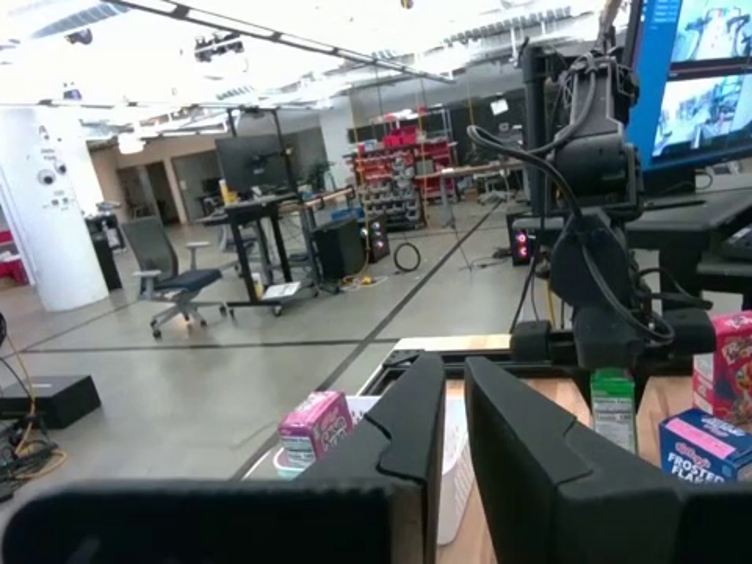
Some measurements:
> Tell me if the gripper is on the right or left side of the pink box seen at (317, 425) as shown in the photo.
right
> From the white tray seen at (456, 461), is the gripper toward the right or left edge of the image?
left
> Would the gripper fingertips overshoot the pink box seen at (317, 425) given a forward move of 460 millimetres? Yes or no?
yes
